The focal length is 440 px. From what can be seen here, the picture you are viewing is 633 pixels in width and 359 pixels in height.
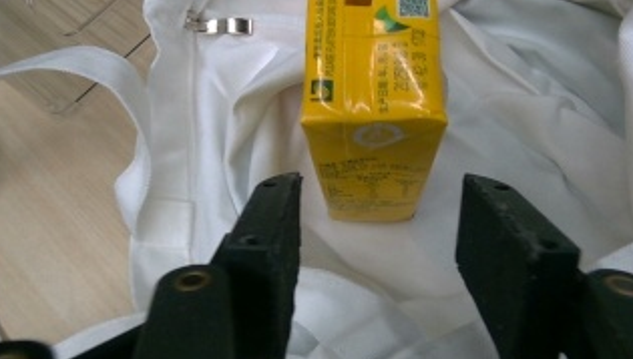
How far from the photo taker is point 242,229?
0.080m

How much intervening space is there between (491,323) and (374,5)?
9.3 cm

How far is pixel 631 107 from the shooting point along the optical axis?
5.64 inches

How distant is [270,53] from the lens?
0.762ft

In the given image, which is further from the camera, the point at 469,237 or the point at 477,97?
the point at 477,97

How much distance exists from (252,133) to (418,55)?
4.04 inches

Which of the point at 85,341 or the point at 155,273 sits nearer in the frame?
the point at 85,341

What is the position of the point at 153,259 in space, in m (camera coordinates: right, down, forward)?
(-0.074, 0.037, 0.204)

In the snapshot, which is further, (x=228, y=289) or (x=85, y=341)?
(x=85, y=341)

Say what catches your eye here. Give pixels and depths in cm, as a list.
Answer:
- bag (557,85): 22.2 cm
- carton (374,65): 12.1 cm

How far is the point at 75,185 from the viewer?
0.240 m

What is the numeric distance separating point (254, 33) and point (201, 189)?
9.4 centimetres

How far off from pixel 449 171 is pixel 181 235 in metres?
0.134

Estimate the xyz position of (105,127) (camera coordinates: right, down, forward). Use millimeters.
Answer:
(-118, -30, 250)

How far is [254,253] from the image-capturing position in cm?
7.3

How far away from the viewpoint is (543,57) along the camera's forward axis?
0.725ft

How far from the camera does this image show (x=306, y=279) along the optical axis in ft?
0.528

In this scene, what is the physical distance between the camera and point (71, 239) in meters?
0.229
